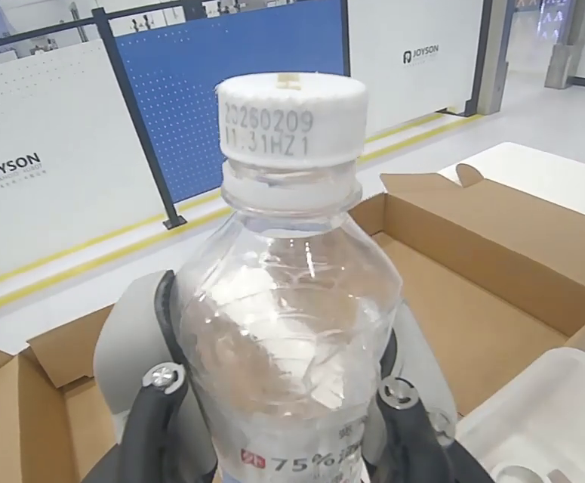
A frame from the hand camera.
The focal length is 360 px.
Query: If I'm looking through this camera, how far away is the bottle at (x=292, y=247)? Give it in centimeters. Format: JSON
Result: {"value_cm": 10}
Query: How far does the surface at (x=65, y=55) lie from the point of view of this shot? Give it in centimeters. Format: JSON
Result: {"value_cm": 185}
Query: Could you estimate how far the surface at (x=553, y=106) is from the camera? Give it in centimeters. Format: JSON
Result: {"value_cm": 344}
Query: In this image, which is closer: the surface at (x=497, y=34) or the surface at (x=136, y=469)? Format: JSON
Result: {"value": "surface at (x=136, y=469)"}
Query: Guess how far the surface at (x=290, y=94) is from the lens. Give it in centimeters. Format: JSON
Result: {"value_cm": 8}
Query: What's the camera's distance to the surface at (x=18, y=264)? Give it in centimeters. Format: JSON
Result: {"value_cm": 207}
